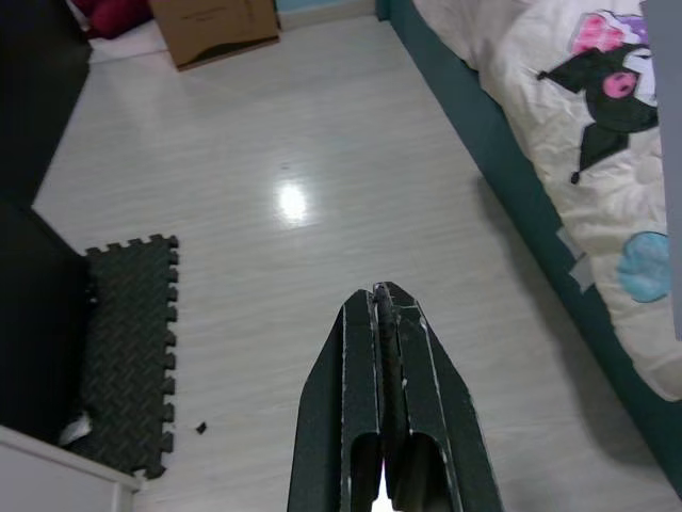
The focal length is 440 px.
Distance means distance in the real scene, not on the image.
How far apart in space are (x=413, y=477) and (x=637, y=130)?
2.164 ft

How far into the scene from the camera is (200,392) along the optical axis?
860 mm

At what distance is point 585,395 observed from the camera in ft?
2.634

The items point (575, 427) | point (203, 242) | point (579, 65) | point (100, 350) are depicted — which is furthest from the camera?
point (203, 242)

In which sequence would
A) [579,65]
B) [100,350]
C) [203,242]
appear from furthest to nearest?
[203,242]
[100,350]
[579,65]

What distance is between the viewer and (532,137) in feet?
2.376

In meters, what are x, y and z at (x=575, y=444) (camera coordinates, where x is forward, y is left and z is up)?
(0.763, -0.400, -0.326)

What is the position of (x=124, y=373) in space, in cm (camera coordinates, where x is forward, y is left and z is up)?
(88.5, 44.9, -23.6)

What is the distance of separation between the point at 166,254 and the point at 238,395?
0.419 m

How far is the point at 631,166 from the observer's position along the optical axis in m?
0.580

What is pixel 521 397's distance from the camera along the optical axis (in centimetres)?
80.4

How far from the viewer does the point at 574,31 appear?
0.631 metres

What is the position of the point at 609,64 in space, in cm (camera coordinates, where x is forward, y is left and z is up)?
(60.4, -36.3, 26.6)

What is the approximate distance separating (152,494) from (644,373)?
0.786 m

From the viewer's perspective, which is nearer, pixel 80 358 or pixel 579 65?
pixel 579 65

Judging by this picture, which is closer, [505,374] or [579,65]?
[579,65]

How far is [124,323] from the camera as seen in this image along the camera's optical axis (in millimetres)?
956

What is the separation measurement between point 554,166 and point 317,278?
0.533 m

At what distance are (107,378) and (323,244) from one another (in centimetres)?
53.5

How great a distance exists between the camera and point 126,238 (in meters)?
1.123

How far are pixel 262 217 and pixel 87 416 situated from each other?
0.573 metres

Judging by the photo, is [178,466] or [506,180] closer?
[178,466]

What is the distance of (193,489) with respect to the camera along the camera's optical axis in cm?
76.1
